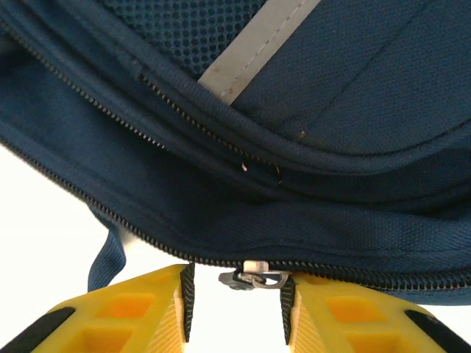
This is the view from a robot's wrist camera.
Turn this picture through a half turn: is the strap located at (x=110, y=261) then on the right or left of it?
right

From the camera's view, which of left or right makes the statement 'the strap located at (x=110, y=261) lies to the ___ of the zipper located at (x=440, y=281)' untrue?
right

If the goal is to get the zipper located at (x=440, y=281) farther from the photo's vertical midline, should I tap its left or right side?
left

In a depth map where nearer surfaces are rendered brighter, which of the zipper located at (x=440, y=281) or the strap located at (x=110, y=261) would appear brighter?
the zipper

